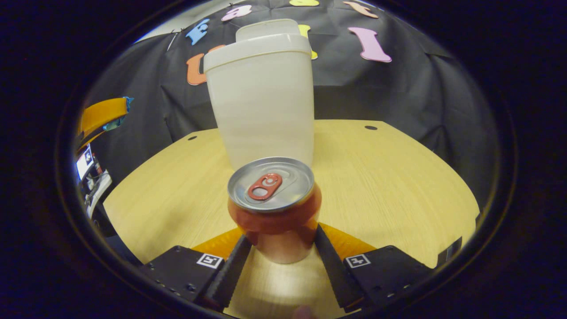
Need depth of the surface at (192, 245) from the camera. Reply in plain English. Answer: In this image, the depth of the surface at (192, 245) is roughly 13.5 centimeters.
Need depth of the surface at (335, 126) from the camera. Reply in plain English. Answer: In this image, the depth of the surface at (335, 126) is roughly 52.8 centimeters.
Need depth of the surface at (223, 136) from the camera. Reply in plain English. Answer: In this image, the depth of the surface at (223, 136) is roughly 25.1 centimeters.
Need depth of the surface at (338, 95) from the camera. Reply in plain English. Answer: In this image, the depth of the surface at (338, 95) is roughly 53.8 centimeters.
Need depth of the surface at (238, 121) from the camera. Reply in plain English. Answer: In this image, the depth of the surface at (238, 121) is roughly 23.0 centimeters.
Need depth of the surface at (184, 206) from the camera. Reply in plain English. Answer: In this image, the depth of the surface at (184, 206) is roughly 20.7 centimeters.
